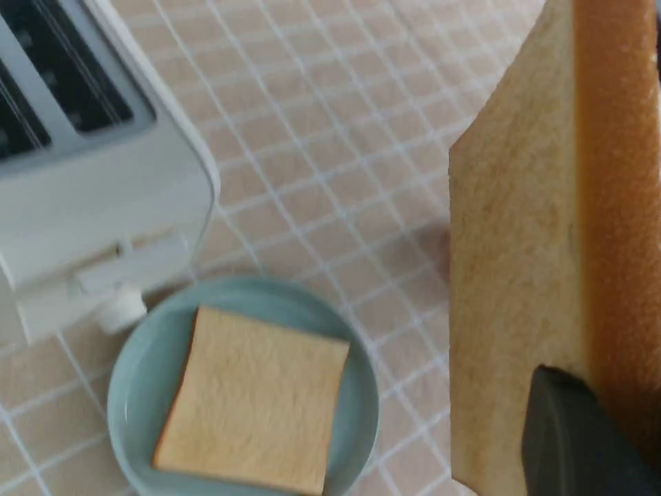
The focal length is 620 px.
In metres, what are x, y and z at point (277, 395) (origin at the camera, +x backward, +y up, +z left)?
(-0.412, -0.098, 0.035)

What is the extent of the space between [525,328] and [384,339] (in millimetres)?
374

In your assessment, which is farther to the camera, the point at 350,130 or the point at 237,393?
the point at 350,130

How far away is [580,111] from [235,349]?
33.4 centimetres

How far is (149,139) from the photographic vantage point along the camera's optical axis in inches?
11.87

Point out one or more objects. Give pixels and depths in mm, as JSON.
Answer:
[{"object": "slice", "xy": [531, 241], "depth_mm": 124}]

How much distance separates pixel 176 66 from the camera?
514 mm

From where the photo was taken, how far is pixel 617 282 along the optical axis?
0.319 feet

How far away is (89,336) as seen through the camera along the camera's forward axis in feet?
1.34

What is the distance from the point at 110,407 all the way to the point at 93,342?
46 mm

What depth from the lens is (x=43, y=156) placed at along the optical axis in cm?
27.8

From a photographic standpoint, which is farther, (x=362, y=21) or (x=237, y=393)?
(x=362, y=21)

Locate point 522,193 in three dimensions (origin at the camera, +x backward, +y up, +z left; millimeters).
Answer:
(-131, 12, -41)

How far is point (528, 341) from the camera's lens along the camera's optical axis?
0.12 m

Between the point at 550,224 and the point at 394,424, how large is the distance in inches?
15.19

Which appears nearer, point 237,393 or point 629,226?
point 629,226

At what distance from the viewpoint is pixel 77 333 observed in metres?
0.41

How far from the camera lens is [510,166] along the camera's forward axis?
14.1 cm
